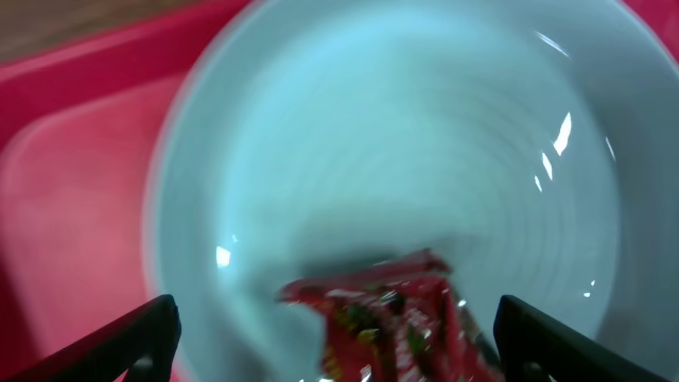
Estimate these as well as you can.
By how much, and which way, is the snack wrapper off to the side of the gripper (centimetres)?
right by 2.0
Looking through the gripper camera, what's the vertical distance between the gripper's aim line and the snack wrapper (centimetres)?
down by 2.1
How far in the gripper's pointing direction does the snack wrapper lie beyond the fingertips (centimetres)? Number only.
0.9
